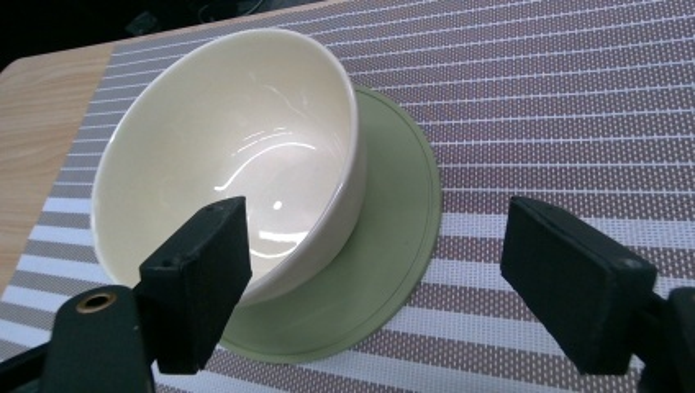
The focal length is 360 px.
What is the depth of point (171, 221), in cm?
17.9
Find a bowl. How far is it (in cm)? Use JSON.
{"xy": [238, 126], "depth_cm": 20.2}
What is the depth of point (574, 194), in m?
0.16
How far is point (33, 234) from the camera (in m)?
0.27
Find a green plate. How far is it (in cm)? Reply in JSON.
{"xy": [297, 328], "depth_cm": 17.0}
